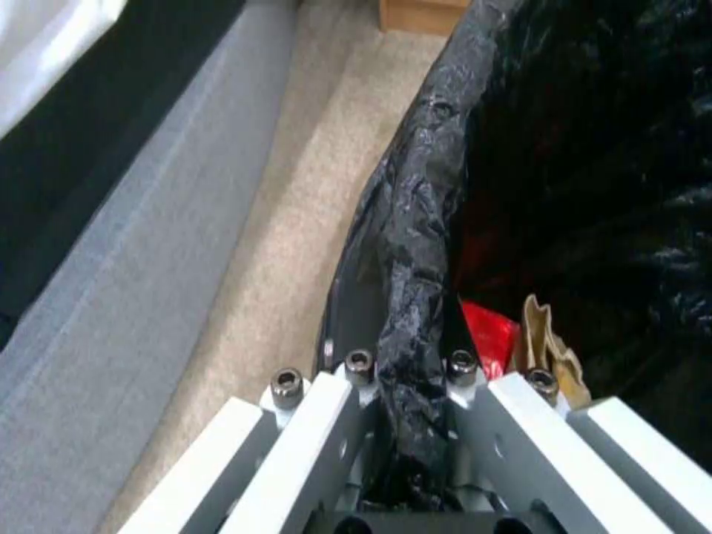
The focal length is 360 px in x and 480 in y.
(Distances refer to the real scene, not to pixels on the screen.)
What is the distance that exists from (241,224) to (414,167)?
49.9cm

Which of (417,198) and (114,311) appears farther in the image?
(114,311)

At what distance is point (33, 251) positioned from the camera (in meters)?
0.314

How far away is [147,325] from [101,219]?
0.102m

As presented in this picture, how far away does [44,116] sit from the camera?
0.289 metres

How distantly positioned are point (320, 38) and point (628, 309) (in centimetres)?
72.8

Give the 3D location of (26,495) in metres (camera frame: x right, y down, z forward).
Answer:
(-0.306, 0.156, 0.331)

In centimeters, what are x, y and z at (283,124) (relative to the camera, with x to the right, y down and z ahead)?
(-13.9, -20.2, 67.2)

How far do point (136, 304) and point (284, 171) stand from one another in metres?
0.300

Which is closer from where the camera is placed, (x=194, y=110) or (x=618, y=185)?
(x=618, y=185)

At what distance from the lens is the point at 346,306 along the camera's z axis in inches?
4.29

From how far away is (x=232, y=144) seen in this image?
20.53 inches

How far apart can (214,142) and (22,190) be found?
0.223 meters

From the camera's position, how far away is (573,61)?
16.5cm

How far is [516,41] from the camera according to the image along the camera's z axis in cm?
14.5

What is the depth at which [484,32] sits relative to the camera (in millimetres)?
136

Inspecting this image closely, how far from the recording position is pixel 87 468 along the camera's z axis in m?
0.381

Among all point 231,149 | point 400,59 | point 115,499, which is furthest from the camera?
point 400,59

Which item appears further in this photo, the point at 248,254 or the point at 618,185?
the point at 248,254

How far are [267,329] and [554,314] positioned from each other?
36.7cm

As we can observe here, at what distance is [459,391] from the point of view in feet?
0.303

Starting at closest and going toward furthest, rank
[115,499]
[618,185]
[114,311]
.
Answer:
1. [618,185]
2. [114,311]
3. [115,499]

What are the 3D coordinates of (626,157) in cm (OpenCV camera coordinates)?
(13.9, -4.4, 18.6)
